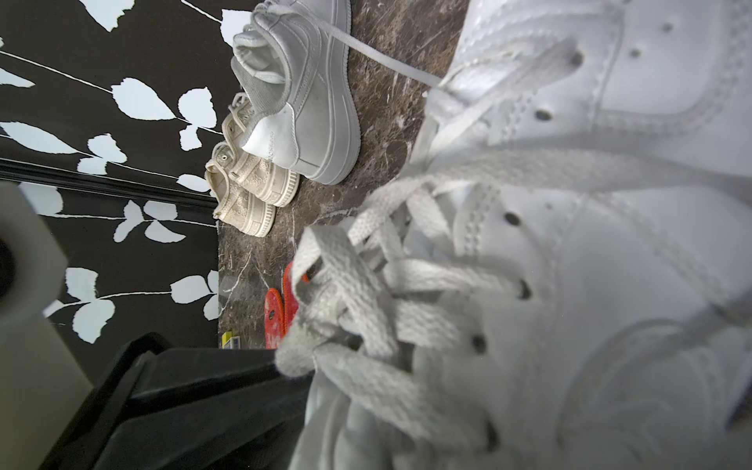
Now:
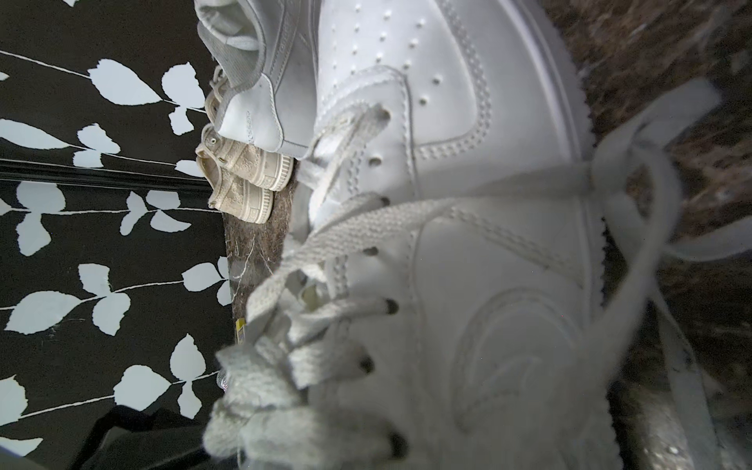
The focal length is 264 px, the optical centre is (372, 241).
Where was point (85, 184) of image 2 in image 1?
[85, 190]
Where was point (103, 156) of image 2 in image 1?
[109, 165]
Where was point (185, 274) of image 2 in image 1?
[173, 285]
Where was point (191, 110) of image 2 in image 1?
[201, 129]
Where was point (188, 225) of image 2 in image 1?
[182, 236]
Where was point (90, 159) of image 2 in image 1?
[94, 166]
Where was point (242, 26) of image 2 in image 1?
[268, 64]
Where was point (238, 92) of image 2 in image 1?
[266, 115]
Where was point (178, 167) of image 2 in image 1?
[179, 180]
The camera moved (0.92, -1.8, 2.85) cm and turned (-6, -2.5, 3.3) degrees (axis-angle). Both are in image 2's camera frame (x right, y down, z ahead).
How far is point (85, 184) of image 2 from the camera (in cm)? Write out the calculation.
Match in image 1: (85, 190)
Lens distortion: small
Corrected for the turn = (85, 190) rotated by (6, 2.5, -3.3) degrees = (100, 180)
Shift in x = 100 - 85 = 15 px
Pixels from centre = 100 - 372 = -272 px
Depth = (focal length * move right - pixels from centre * move ahead) / shift = (264 * 0.92 - (-272) * 2.85) / 15 = (242.88 - (-775.2)) / 15 = 1018.08 / 15 = 67.9 cm
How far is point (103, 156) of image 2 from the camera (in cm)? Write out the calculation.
Match in image 1: (109, 165)
Lens distortion: small
Corrected for the turn = (109, 165) rotated by (6, 2.5, -3.3) degrees = (118, 153)
Shift in x = 118 - 103 = 15 px
Pixels from centre = 118 - 372 = -254 px
Depth = (focal length * move right - pixels from centre * move ahead) / shift = (264 * 0.92 - (-254) * 2.85) / 15 = (242.88 - (-723.9)) / 15 = 966.78 / 15 = 64.5 cm
